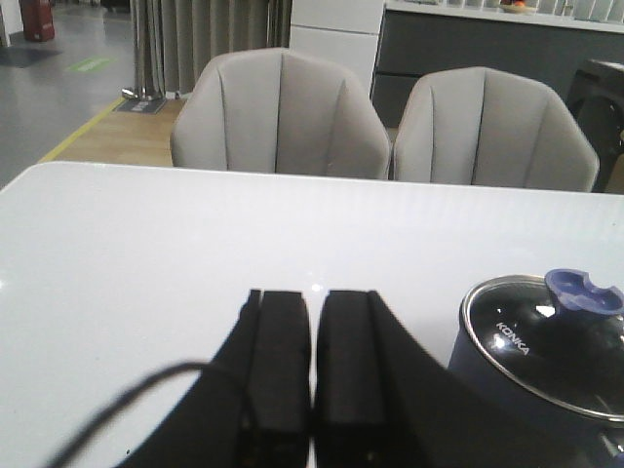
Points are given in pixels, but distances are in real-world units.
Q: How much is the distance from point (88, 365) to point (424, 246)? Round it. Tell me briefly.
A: They're about 46 centimetres apart.
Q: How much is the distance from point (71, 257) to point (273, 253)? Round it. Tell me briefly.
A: They're about 25 centimetres apart.
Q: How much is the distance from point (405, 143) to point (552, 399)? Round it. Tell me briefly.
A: They're about 77 centimetres apart.
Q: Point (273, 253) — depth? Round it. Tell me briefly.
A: 65 centimetres or so.
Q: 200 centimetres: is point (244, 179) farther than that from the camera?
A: No.
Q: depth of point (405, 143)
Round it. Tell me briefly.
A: Depth: 106 centimetres.
